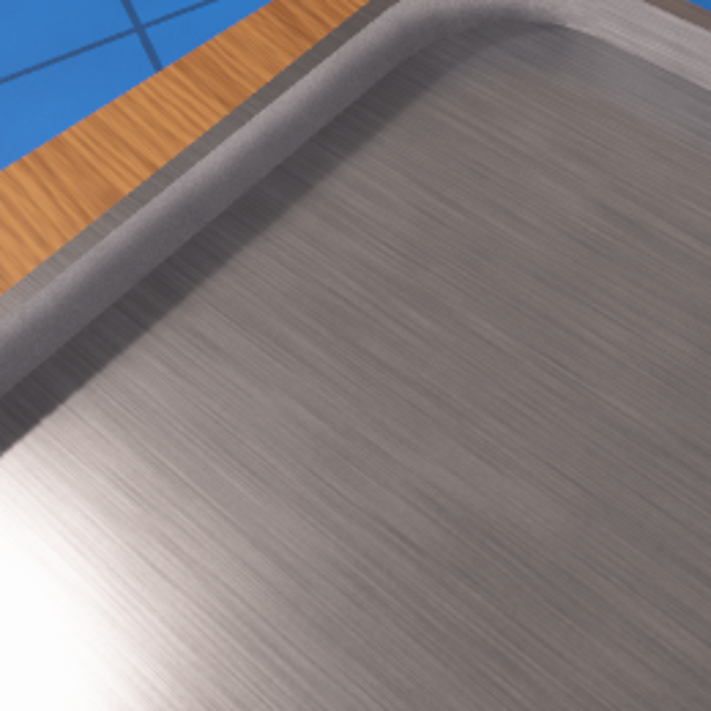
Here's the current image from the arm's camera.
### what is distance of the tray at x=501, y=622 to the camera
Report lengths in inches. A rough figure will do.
7 inches

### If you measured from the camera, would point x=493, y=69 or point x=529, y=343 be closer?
point x=529, y=343

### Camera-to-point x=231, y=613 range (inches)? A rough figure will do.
7 inches

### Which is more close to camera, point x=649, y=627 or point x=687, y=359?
point x=649, y=627

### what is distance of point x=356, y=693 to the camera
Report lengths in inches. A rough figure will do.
7 inches

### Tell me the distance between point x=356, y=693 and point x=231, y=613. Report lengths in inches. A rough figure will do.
1 inch

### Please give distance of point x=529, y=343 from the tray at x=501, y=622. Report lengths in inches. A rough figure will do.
2 inches

